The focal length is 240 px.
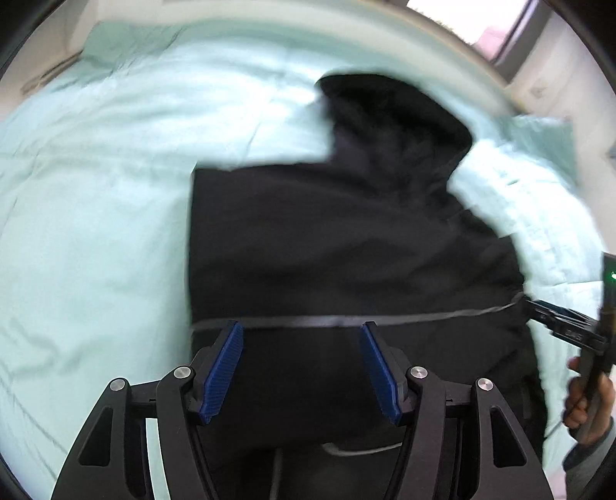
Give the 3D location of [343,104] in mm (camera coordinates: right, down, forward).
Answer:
(52, -217, 274)

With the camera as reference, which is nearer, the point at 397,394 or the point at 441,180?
the point at 397,394

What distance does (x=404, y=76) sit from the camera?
0.473 m

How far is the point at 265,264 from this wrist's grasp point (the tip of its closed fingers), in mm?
47

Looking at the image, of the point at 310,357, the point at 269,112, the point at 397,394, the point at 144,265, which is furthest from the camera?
the point at 269,112

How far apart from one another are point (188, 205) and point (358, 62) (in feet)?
1.937

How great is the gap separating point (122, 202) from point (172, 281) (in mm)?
111

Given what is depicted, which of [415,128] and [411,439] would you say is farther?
[415,128]

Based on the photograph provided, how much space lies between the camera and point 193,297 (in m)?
0.143

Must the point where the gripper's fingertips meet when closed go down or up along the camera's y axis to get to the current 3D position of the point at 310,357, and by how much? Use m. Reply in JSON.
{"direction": "down", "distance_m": 0.025}

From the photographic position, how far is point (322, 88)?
0.270 meters

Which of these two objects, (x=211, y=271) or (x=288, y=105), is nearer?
(x=211, y=271)

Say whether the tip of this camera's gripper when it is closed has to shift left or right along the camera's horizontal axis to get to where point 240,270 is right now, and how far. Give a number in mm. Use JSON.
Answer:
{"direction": "left", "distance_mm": 42}

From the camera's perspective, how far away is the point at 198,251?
150 millimetres

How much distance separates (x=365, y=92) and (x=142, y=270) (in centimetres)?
36.2

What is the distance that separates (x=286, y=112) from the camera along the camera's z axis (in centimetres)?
30.7

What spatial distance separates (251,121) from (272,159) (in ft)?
0.276

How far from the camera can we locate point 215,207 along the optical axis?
16.7 centimetres

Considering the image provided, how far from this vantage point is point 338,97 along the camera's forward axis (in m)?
0.276

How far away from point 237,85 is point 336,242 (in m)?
0.348

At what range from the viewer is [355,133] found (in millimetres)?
267

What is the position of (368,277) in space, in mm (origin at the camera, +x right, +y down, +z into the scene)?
(47, 13, 175)

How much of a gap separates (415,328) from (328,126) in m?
0.297

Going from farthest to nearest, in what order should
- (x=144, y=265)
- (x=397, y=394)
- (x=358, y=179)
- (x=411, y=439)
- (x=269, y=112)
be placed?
(x=269, y=112) > (x=358, y=179) > (x=144, y=265) > (x=397, y=394) > (x=411, y=439)

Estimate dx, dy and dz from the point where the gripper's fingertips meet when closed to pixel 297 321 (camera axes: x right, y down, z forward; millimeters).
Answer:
(-5, 4, 18)

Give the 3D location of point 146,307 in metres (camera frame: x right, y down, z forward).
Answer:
(-0.126, 0.037, 0.156)

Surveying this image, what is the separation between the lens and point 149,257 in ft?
0.569
